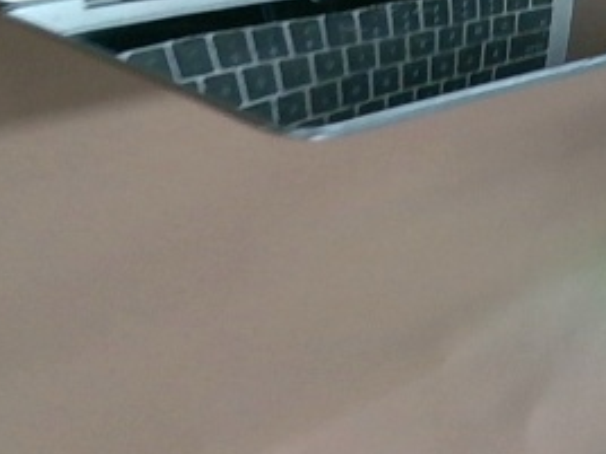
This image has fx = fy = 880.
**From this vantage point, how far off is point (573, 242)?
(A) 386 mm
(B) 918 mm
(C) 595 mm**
(C)

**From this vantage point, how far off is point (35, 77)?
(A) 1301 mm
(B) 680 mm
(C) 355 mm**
(C)

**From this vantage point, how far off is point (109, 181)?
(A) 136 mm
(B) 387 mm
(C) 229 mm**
(B)

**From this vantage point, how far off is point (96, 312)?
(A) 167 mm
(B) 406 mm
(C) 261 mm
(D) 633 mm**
(B)

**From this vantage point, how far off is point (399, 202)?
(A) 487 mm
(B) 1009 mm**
(A)

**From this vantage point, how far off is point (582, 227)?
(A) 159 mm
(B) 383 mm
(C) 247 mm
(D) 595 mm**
(D)

